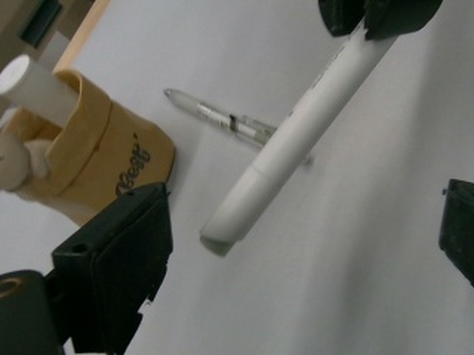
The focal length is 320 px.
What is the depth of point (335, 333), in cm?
14.4
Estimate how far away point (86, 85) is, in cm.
17.6
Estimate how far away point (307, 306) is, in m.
0.153
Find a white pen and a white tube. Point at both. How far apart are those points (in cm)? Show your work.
White pen: at (252, 129), depth: about 20.0 cm
White tube: at (322, 104), depth: about 9.6 cm
Offset in the image plane: about 2.9 cm
Depth offset = 20.0 - 9.6 = 10.4 cm
Total distance = sqrt(offset in the image plane^2 + depth offset^2) = sqrt(2.9^2 + 10.4^2) = 10.8 cm
